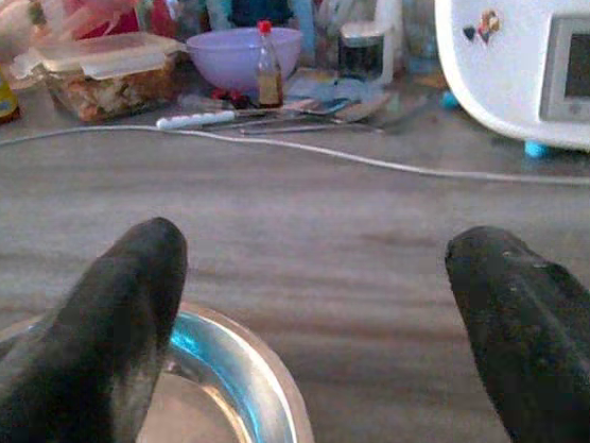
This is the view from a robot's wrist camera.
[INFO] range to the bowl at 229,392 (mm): 156
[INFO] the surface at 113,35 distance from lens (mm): 506
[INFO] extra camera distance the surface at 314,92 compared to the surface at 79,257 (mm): 216
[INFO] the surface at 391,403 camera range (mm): 159
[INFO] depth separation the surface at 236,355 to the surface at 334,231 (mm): 100
